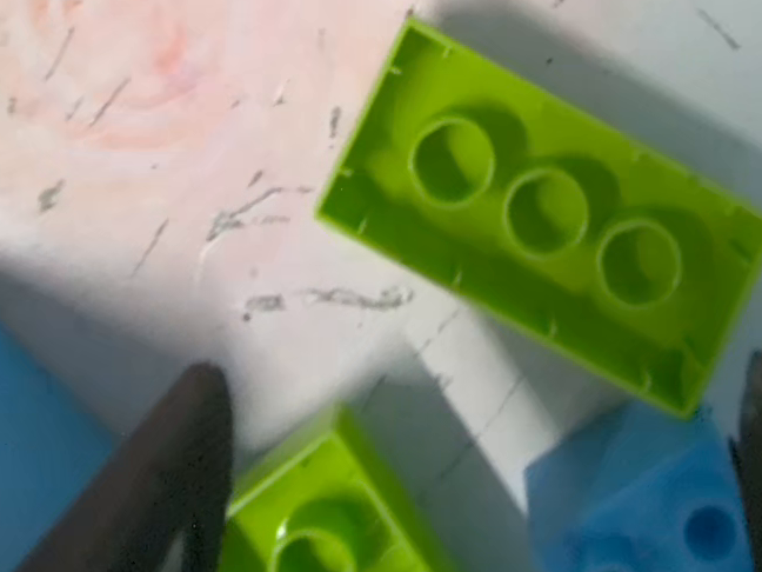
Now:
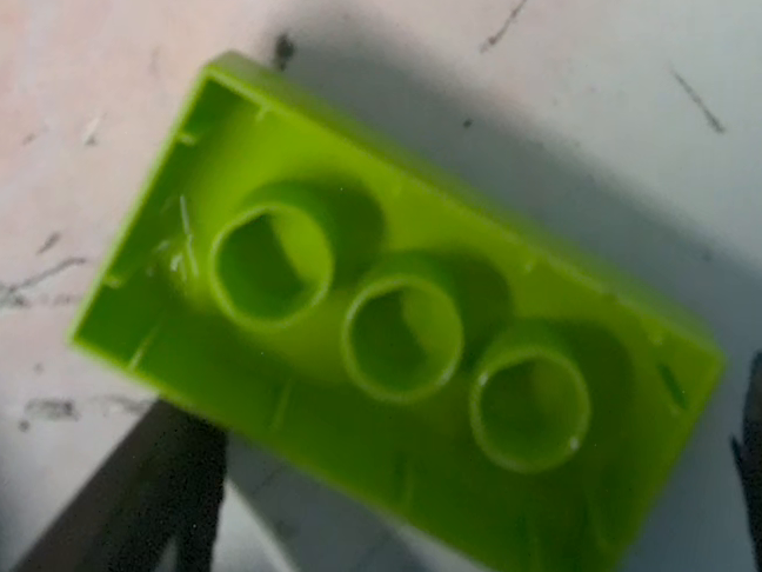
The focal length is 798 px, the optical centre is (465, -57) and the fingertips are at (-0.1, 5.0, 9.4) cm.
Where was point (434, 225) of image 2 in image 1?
[561, 135]
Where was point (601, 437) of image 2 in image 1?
[689, 285]
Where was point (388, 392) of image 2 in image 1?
[536, 254]
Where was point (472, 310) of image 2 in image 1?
[593, 193]
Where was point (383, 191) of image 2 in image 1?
[526, 110]
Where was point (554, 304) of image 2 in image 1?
[649, 192]
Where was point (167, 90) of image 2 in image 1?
[331, 57]
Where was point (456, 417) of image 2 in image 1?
[585, 272]
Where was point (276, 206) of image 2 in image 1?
[455, 120]
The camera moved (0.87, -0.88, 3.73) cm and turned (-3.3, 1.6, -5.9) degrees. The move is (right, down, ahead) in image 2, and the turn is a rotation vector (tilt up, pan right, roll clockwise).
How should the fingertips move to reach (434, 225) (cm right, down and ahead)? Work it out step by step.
Same point in image 1: (561, 135)
Lens distortion: small
Without the rotation = (561, 135) rotated by (3.3, -1.6, 5.9) degrees = (520, 94)
Disparity in y = 94 − 225 = -131 px
Pixels from centre = 94 − (-57) = 151 px
Depth = (focal length × move down − pixels from centre × move ahead) / disparity = (798 × (-0.88) − 151 × 3.73) / (-131) = (-702.24 − 563.23) / (-131) = -1265.47 / (-131) = 9.7 cm
Right of the camera ≈ -0.4 cm
Down from the camera ≈ 3.2 cm
Offset = (right, down, depth) − fingertips = (-0.4, 3.2, 9.7) − (-0.1, 5.0, 9.4) = (-0.3, -1.8, 0.3) cm
Between the fingers? maybe
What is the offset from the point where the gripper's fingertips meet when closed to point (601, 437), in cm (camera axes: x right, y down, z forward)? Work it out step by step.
Same point in image 1: (689, 285)
Lens distortion: small
Without the rotation = (689, 285) rotated by (3.3, -1.6, 5.9) degrees = (627, 249)
Disparity in y = 249 − 437 = -188 px
Pixels from centre = 249 − (-57) = 306 px
Depth = (focal length × move down − pixels from centre × move ahead) / disparity = (798 × (-0.88) − 306 × 3.73) / (-188) = (-702.24 − 1141.38) / (-188) = -1843.62 / (-188) = 9.8 cm
Right of the camera ≈ 1.7 cm
Down from the camera ≈ 5.7 cm
Offset = (right, down, depth) − fingertips = (1.7, 5.7, 9.8) − (-0.1, 5.0, 9.4) = (1.8, 0.7, 0.4) cm
Between the fingers? yes
